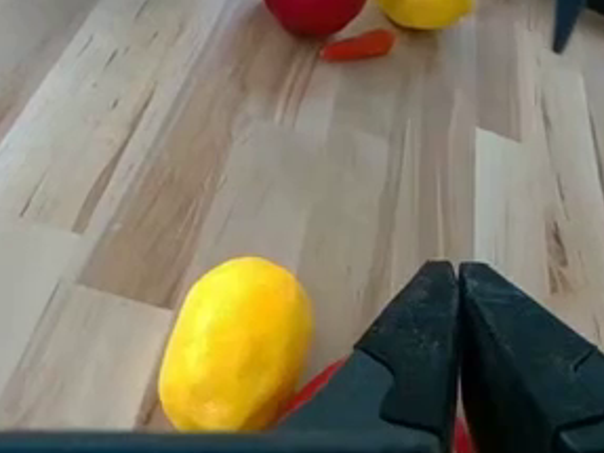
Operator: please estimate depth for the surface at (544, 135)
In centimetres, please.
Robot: approx. 41.7 centimeters
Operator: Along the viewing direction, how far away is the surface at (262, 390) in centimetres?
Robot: approx. 23.0 centimeters
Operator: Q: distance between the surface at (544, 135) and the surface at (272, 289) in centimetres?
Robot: approx. 24.9 centimeters
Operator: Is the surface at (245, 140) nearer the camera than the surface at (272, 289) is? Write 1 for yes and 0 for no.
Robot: 0
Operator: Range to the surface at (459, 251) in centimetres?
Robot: approx. 34.1 centimeters
